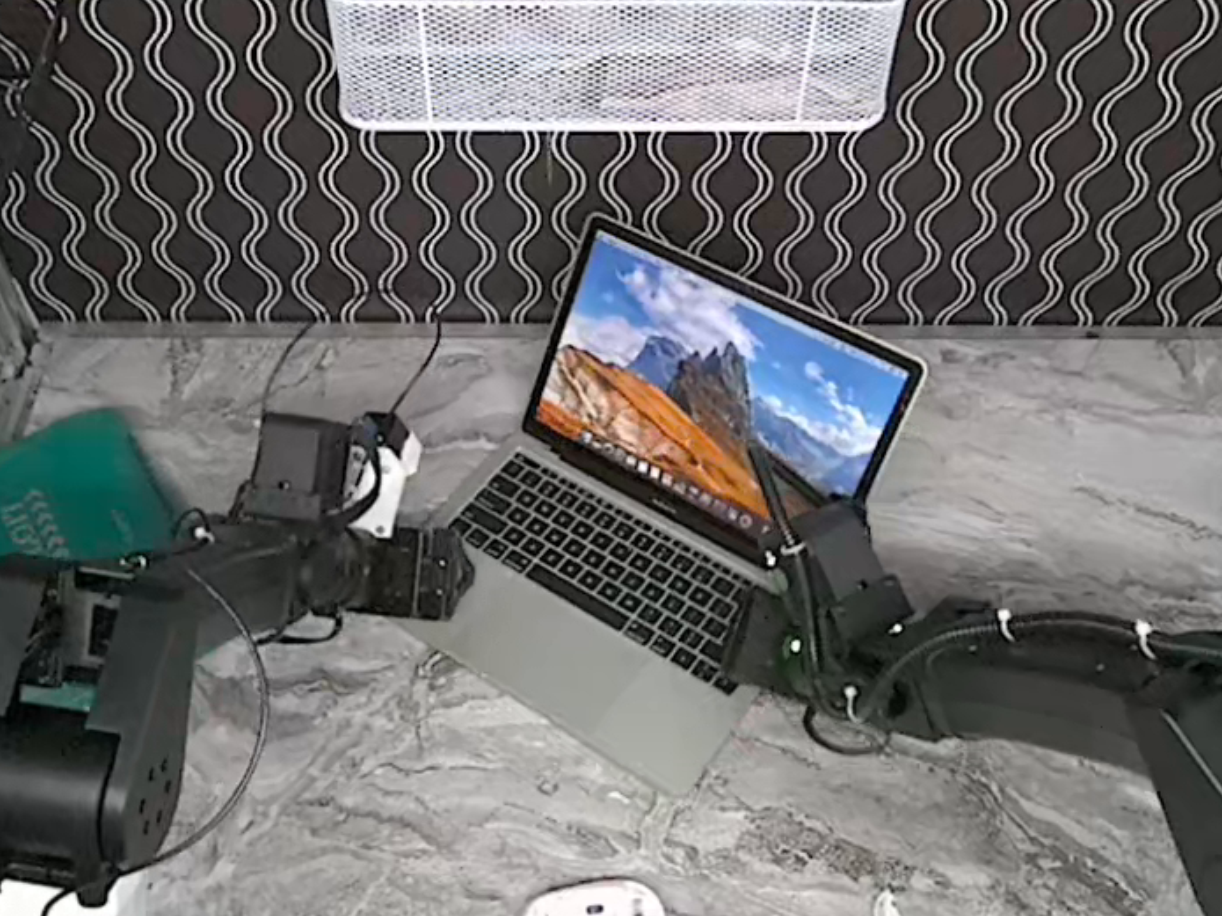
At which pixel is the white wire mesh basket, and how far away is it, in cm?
(570, 16), 104.2 cm
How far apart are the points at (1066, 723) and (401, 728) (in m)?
0.517
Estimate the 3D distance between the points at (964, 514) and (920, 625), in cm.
38.6
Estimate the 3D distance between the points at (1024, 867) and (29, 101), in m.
0.978
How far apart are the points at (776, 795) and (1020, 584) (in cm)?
28.4
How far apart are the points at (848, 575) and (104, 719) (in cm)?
43.8
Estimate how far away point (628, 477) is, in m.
1.100
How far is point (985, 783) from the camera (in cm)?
95.1
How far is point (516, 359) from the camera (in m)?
1.204
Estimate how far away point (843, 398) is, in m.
0.995
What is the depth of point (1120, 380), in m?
1.203
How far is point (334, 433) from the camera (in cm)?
86.7
